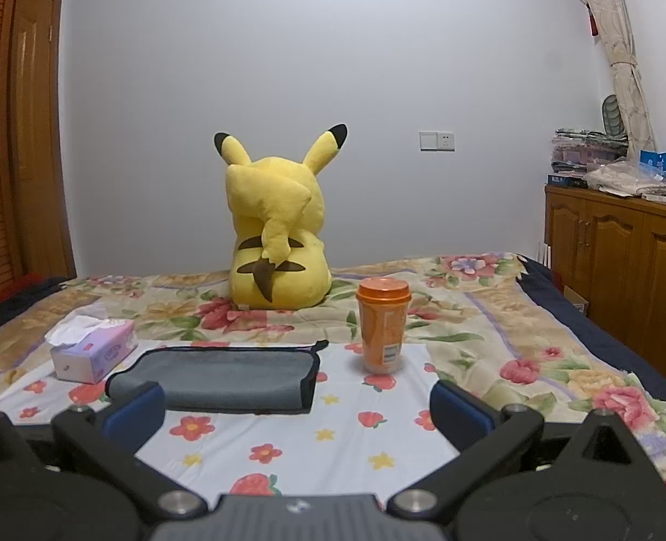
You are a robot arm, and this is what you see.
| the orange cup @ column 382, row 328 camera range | 57 cm |
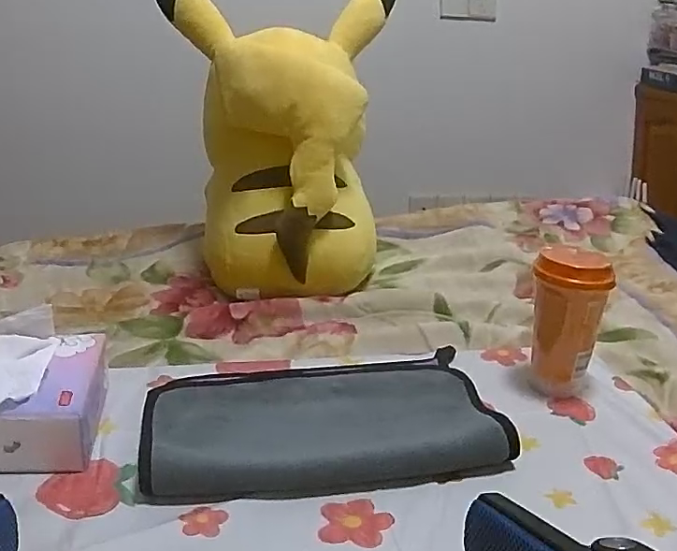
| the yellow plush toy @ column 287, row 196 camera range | 89 cm |
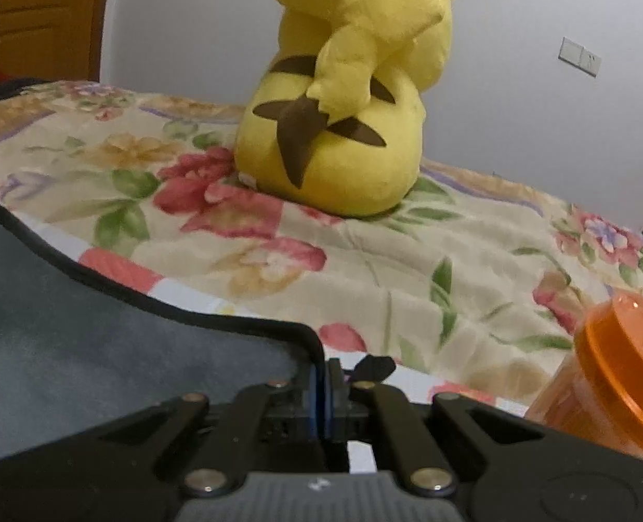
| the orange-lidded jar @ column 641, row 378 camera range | 9 cm |
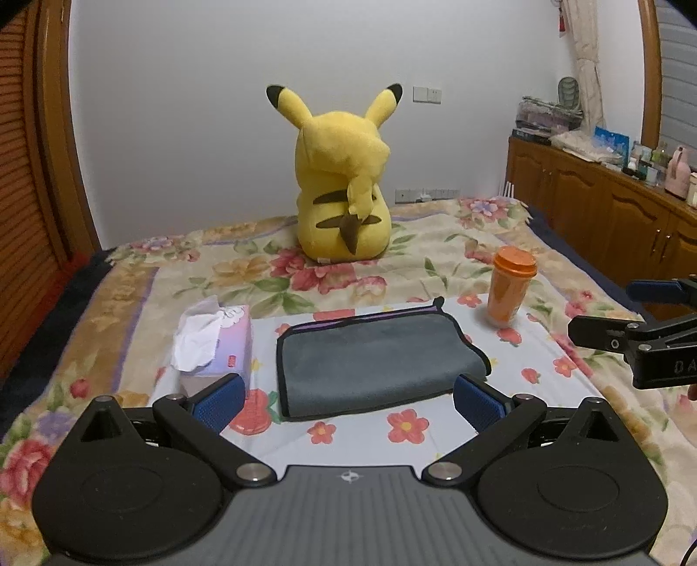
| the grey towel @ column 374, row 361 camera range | 47 cm |
